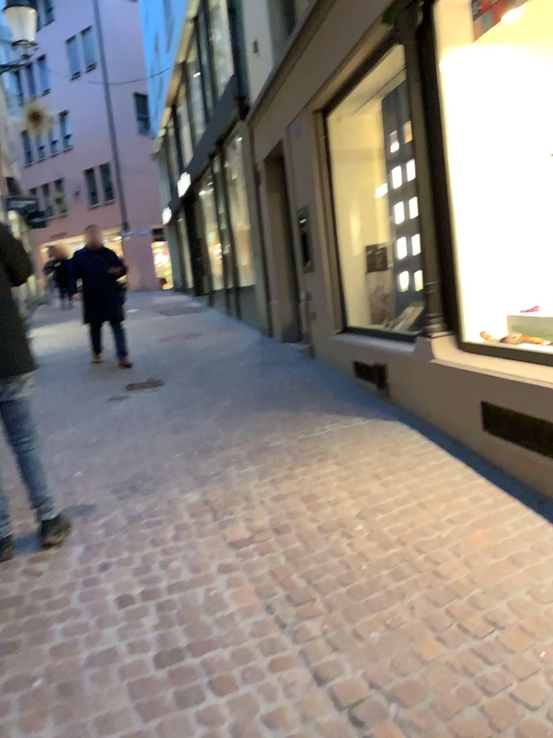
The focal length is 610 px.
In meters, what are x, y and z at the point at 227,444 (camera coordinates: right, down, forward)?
(-0.32, 0.55, 4.09)

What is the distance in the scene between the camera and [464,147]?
144 inches

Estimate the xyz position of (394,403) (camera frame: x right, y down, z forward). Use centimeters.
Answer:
(88, 31, 451)

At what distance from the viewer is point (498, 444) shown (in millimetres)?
3131

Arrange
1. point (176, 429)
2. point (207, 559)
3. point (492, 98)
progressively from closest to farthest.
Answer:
1. point (207, 559)
2. point (492, 98)
3. point (176, 429)

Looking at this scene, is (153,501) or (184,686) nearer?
(184,686)

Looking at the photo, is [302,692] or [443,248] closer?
[302,692]

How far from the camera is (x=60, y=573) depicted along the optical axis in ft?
8.42

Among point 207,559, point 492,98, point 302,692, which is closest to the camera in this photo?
point 302,692

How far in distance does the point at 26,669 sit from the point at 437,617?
1.36 m

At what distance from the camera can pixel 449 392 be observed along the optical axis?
3.58 meters

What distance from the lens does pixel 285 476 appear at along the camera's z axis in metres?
3.46

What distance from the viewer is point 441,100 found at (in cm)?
359

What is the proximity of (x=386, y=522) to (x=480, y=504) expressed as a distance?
0.45 metres

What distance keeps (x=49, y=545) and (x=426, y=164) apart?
2.96 meters

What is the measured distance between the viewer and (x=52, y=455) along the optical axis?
13.7ft

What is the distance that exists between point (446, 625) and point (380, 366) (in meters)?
2.86

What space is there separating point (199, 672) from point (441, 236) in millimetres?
2778

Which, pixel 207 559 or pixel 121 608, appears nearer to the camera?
pixel 121 608

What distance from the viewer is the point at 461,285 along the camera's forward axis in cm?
377

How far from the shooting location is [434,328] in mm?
3938

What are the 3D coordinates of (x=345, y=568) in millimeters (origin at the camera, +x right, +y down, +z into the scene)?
(283, 832, 2467)

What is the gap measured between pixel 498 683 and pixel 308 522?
4.07ft
